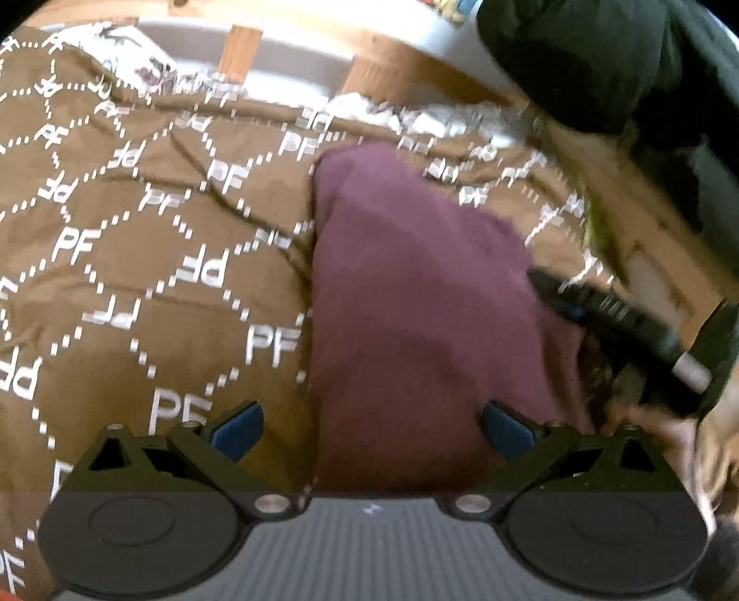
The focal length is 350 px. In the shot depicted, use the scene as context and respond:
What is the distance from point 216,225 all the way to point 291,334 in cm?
10.0

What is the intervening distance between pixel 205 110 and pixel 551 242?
0.380 m

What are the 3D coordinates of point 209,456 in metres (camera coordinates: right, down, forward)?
(-0.041, 0.034, 0.075)

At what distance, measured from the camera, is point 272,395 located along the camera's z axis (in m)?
0.180

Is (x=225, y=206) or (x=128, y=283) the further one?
(x=225, y=206)

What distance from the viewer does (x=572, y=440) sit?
0.080m

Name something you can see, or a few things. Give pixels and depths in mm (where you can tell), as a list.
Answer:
- maroon garment (416,296)
- brown patterned bedspread (139,259): 180 mm

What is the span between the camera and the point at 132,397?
0.460 ft

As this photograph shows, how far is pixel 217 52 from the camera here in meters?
0.326

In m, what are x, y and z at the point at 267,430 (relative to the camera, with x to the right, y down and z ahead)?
(-0.056, 0.057, 0.168)

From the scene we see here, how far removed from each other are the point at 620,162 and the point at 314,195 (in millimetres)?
514

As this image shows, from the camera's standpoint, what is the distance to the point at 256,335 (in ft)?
0.640

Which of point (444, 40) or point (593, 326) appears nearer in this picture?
point (593, 326)

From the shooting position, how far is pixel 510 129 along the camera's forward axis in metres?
0.407

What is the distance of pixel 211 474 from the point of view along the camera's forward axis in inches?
2.66

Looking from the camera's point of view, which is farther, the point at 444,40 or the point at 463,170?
the point at 444,40

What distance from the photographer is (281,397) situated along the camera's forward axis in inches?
7.13

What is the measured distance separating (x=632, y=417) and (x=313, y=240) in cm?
26.2
